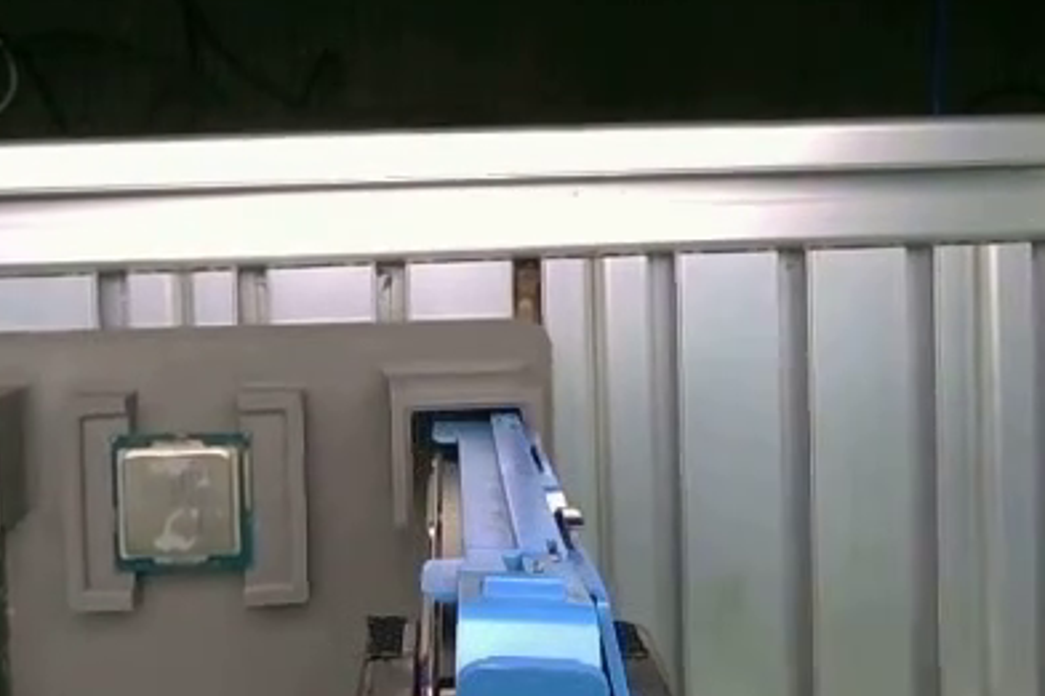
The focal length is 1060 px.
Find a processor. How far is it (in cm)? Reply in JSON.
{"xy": [182, 500], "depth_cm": 28.4}
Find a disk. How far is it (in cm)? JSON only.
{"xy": [502, 494], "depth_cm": 19.4}
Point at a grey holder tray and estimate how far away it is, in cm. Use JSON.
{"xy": [302, 654], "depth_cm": 29.7}
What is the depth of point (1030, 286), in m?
0.32
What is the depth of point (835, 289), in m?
0.32
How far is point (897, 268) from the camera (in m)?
0.32
